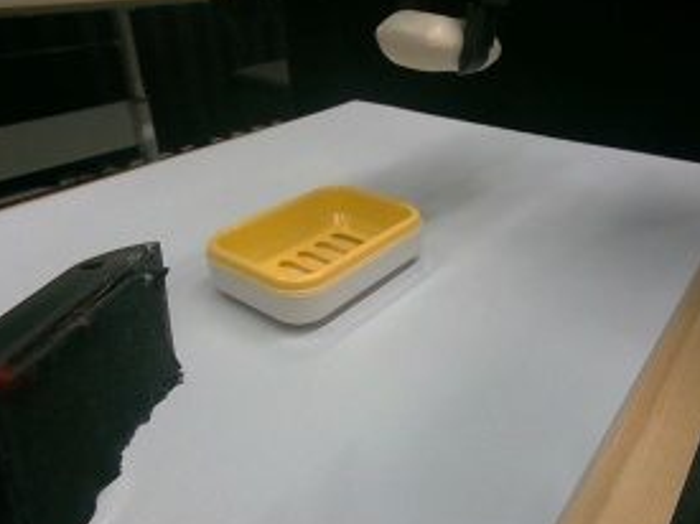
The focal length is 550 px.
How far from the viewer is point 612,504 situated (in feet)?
0.777

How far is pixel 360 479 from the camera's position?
0.235 m

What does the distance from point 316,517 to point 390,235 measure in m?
0.180

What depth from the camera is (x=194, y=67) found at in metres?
2.167

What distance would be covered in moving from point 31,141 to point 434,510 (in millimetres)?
1821

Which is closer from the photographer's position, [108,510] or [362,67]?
[108,510]

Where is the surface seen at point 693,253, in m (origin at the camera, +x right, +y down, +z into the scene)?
(0.251, -0.006, 0.385)

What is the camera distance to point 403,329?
32.3 centimetres

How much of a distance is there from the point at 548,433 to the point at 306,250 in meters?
0.206

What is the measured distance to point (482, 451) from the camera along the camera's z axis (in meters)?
0.244

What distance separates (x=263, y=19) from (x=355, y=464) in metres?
2.254

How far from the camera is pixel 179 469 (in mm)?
246

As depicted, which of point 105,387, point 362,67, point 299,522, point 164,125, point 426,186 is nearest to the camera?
point 105,387

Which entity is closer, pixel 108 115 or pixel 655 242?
pixel 655 242

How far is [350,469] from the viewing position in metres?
0.240

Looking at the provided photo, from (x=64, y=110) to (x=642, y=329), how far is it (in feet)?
6.705

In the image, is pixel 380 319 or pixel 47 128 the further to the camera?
pixel 47 128

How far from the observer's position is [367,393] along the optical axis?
0.917 ft

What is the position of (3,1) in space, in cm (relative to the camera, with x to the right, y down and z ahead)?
(-69.6, -52.7, 114.5)

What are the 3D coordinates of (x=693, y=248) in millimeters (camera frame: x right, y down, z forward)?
(254, -10, 389)

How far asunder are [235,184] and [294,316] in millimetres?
256

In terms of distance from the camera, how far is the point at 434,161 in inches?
22.60

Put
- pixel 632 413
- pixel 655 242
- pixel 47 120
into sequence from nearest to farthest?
1. pixel 632 413
2. pixel 655 242
3. pixel 47 120
